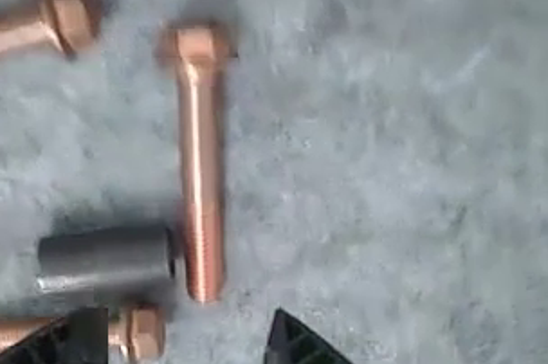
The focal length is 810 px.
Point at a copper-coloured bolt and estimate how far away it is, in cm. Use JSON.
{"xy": [197, 49], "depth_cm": 18.9}
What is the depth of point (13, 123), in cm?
21.1
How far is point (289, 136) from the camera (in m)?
0.208
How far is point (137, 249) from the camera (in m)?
0.204
